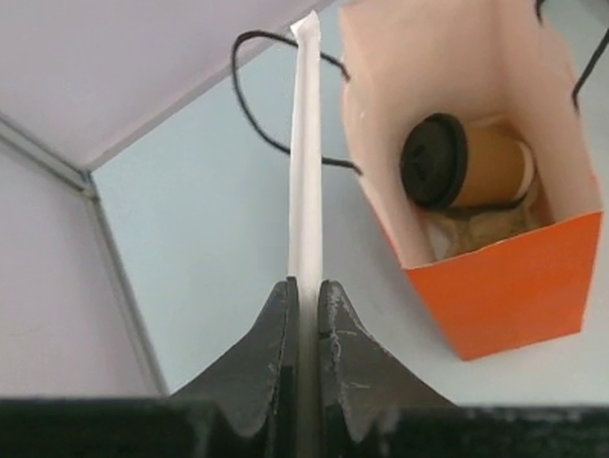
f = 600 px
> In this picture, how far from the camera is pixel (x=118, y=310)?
0.729 metres or so.
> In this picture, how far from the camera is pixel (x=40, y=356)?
0.572 metres or so.
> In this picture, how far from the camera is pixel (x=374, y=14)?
0.435 metres or so.
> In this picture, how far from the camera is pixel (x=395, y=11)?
0.439 metres or so.
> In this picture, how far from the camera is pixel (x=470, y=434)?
0.033 metres or so.
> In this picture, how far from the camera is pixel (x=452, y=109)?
0.560 metres or so.
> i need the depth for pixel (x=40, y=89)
Looks like 0.731 metres.
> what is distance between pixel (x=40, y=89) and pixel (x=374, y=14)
About 0.476 metres, straight-line.
